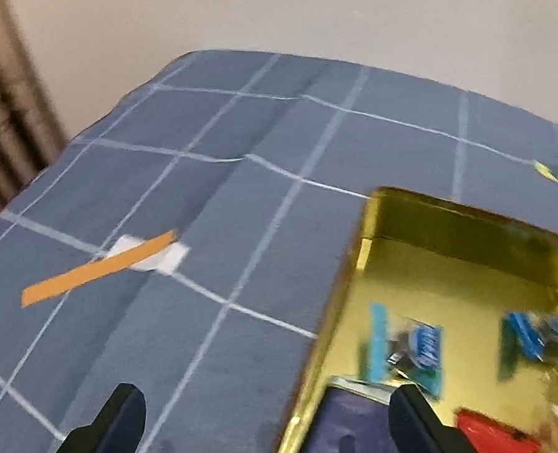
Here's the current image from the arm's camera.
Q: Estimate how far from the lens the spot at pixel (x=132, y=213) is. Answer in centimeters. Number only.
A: 30.6
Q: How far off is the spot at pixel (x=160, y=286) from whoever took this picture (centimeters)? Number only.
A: 23.6
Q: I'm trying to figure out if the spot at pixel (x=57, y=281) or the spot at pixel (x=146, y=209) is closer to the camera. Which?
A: spot at pixel (x=57, y=281)
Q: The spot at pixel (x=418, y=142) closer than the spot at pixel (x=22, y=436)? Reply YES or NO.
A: NO
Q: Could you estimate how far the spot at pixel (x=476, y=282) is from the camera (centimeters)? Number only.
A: 23.5
